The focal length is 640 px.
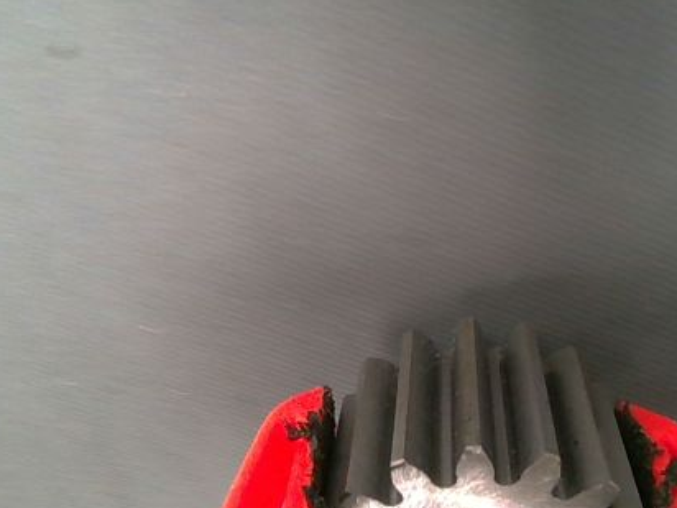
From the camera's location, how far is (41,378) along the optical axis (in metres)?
0.116

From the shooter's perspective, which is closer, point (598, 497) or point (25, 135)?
point (598, 497)

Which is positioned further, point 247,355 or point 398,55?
point 247,355

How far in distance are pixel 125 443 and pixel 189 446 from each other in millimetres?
12

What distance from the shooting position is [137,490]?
0.128m

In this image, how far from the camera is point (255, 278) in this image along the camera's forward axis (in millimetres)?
100

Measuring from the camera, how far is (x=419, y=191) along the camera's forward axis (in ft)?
0.294

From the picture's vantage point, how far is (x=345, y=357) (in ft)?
0.346

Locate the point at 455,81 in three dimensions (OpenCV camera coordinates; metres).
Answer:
(0.015, -0.022, 0.082)

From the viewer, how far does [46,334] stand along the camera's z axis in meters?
0.111

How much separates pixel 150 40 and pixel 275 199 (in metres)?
0.026

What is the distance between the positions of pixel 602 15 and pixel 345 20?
1.24 inches

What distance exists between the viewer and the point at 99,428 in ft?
0.394

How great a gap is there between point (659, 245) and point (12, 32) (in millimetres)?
92

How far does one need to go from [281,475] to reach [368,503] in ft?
0.035

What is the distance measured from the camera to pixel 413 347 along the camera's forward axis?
0.298ft

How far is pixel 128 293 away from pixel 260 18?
48 millimetres

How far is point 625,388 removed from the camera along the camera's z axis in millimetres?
102

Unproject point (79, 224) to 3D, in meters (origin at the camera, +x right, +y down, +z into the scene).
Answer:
(-0.038, -0.004, 0.099)

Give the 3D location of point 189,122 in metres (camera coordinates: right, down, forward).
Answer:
(-0.020, -0.018, 0.089)
